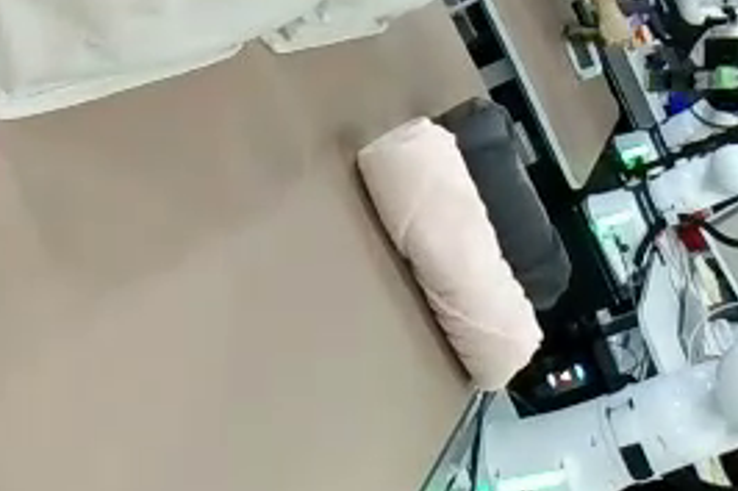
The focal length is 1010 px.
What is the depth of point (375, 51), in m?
0.917
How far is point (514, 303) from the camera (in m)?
0.776
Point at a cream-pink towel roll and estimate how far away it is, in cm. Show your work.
Pixel: (412, 167)
Edge pixels: (394, 128), (509, 378)
Size in the image = sqrt((509 - 394)^2 + (378 - 128)^2) = 275 px
True size ≈ 21.4 cm
Distance = focal length * true size / size in the image = 1010 * 21.4 / 275 = 78.6 cm
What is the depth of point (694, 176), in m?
2.064
